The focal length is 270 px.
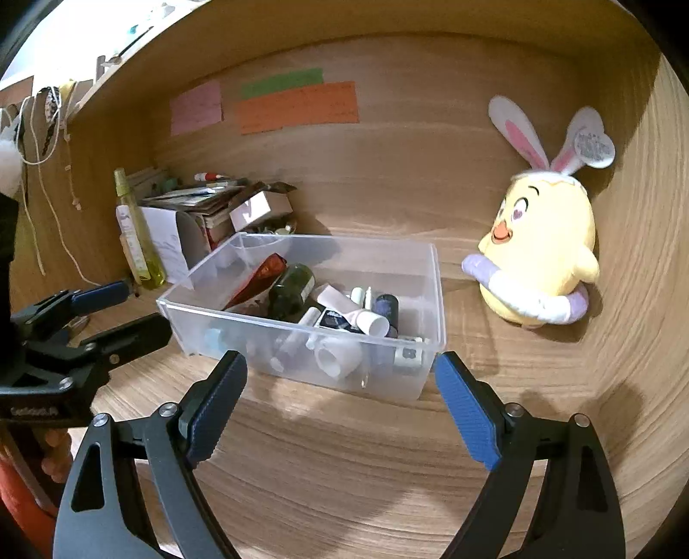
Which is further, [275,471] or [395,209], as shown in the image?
[395,209]

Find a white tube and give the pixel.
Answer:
(353, 310)

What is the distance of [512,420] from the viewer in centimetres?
6.3

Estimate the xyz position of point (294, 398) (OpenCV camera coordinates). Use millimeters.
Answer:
(-40, 99, 217)

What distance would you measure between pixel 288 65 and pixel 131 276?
475mm

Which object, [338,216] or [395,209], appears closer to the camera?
[395,209]

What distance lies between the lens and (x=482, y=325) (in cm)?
27.4

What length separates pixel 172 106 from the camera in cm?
36.4

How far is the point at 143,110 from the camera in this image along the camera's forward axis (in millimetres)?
369

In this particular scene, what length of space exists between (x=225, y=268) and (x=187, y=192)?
158 millimetres

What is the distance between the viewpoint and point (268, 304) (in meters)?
0.291

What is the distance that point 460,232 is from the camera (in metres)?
0.358

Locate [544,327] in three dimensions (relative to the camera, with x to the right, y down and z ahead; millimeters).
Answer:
(253, 52, 255)

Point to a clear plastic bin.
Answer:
(437, 293)

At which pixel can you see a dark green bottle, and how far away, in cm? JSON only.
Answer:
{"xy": [291, 290], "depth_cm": 29.0}

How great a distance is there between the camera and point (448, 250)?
379 mm

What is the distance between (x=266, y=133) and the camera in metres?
0.363

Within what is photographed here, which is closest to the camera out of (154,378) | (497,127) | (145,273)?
(154,378)

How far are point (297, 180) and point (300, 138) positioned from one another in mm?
68

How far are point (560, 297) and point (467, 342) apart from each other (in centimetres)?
11.1
